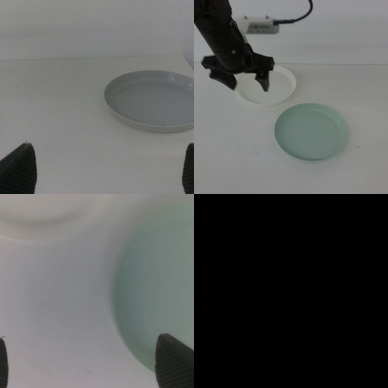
left or right of the jaws: the green bowl seen at (182, 286) right
How far ahead of the fingertips, along the gripper's axis, is the green bowl seen at (182, 286)? Give it in cm. Just the number. 14.9
